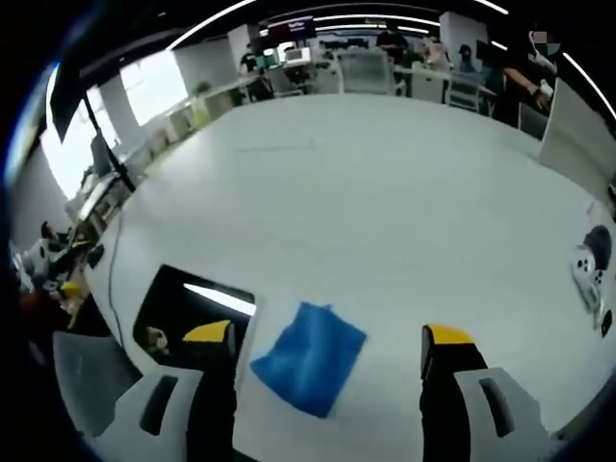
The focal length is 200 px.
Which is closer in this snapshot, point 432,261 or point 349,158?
point 432,261

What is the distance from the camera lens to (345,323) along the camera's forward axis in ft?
0.658

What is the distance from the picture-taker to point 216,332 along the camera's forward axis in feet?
0.277

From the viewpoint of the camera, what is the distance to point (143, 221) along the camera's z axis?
0.403 m

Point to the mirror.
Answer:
(189, 309)

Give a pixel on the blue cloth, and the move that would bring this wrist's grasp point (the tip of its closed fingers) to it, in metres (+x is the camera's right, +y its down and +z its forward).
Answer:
(308, 357), offset (-0.021, 0.063, 0.044)

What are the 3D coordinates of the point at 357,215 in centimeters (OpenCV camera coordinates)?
(6.0, -3.1, 30.6)

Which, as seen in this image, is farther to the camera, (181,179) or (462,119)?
(462,119)

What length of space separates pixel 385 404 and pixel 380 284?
5.62 inches

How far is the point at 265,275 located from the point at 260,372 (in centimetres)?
12.8

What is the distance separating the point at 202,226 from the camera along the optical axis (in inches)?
13.47

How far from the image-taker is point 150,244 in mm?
339

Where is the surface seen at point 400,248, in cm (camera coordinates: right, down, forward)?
(11.1, 1.8, 25.8)

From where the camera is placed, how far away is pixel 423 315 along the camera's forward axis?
0.198 m

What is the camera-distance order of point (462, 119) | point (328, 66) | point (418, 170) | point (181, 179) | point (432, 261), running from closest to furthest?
1. point (432, 261)
2. point (418, 170)
3. point (181, 179)
4. point (462, 119)
5. point (328, 66)

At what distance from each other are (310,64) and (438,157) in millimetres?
2882

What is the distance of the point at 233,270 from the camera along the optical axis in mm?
271

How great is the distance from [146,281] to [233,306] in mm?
223

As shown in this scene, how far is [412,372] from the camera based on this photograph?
16.0cm
